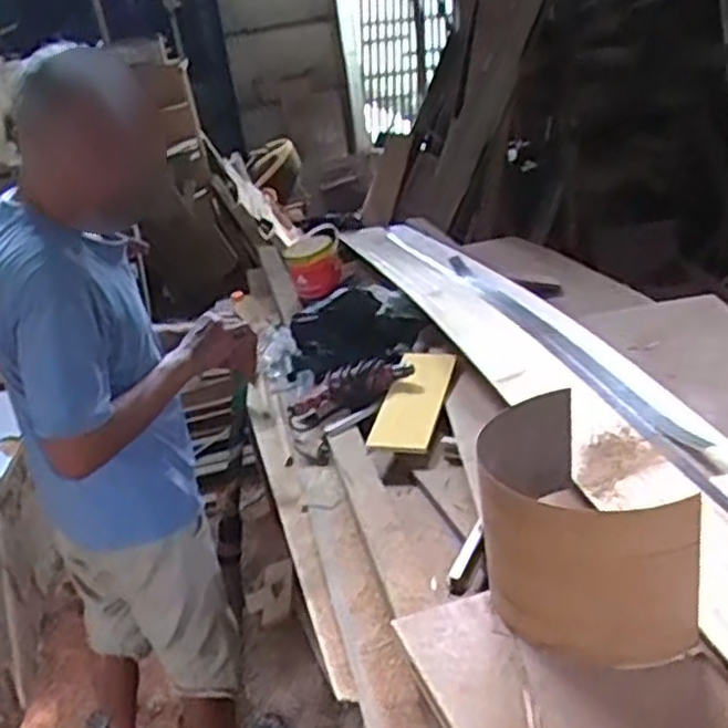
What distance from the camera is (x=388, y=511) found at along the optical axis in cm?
133.3

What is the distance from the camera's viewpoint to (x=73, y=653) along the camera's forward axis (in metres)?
2.237

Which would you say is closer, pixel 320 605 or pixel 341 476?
pixel 320 605

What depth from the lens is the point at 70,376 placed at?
120.0cm

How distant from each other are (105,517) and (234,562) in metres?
0.571

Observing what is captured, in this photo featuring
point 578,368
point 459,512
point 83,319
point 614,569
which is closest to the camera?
point 614,569

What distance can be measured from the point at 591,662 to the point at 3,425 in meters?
1.568

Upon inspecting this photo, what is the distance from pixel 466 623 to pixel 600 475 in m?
0.333

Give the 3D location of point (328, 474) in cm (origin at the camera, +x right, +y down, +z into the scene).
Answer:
(-6.9, 21.1, 149.2)

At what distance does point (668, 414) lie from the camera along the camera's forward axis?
53.13 inches

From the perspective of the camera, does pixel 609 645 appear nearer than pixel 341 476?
Yes

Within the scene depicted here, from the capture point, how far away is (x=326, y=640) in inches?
45.42

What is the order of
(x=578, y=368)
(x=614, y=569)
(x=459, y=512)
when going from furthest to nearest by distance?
(x=578, y=368) > (x=459, y=512) > (x=614, y=569)

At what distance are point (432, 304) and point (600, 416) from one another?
632 millimetres

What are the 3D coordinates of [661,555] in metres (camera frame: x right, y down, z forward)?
(0.329, 0.213, 0.863)

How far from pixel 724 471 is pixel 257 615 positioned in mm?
1564

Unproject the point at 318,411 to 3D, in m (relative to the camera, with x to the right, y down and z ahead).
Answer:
(-0.099, 0.101, 1.672)

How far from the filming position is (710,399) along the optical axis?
1404 mm

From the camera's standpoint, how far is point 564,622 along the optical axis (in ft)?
3.098

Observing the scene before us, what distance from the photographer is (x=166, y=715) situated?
1.972 m

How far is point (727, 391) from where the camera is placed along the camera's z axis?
142.7 centimetres

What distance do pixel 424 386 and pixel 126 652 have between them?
2.945ft

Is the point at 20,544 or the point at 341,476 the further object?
the point at 20,544
